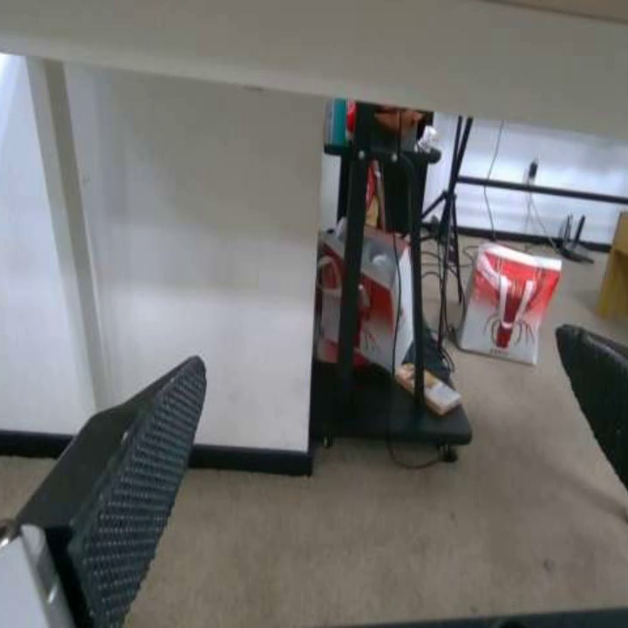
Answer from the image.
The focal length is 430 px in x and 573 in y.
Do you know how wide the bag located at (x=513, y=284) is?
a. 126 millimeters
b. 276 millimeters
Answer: b
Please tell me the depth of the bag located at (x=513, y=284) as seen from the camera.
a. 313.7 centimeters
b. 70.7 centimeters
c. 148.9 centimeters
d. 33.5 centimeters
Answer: c
